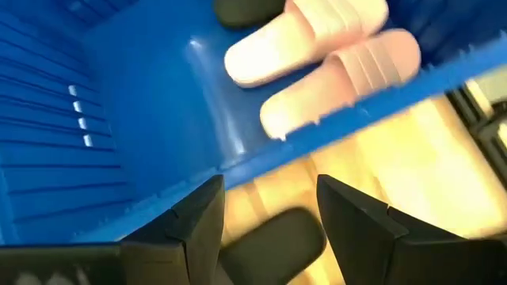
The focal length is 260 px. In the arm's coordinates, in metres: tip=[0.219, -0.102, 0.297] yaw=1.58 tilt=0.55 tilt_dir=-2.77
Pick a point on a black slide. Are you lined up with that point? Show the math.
Black slide: pixel (273, 241)
Going straight down, the gripper lands at: (301, 181)
Error right in the picture: about -0.041 m
Error up in the picture: about -0.089 m
Picture right, in the arm's axes = (cos(yaw), sin(yaw)) = (cos(1.58), sin(1.58)) = (-0.009, 1.000)
Picture up, in the arm's axes = (-sin(yaw), cos(yaw)) = (-1.000, -0.009)
Move = error right * picture right + error up * picture up = -0.041 * (-0.009, 1.000) + (-0.089) * (-1.000, -0.009) = (0.089, -0.040) m
Target = tip + move = (0.219, -0.102) + (0.089, -0.040) = (0.308, -0.142) m
Distance to move = sqrt(0.089^2 + (-0.040)^2) = 0.098 m
Lined up (within 0.02 m)? 0.098 >= 0.02, so no
